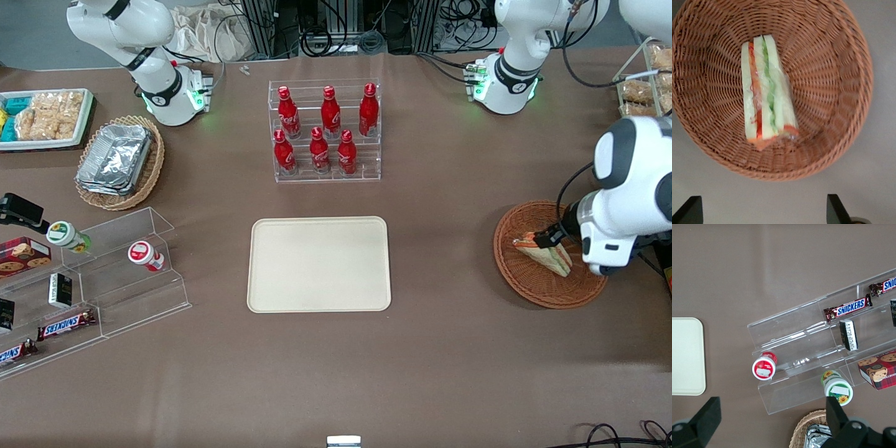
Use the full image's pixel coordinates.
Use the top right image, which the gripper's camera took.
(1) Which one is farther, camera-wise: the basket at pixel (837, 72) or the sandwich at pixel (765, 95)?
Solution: The basket
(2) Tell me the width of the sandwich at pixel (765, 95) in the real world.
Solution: ~5.8 centimetres
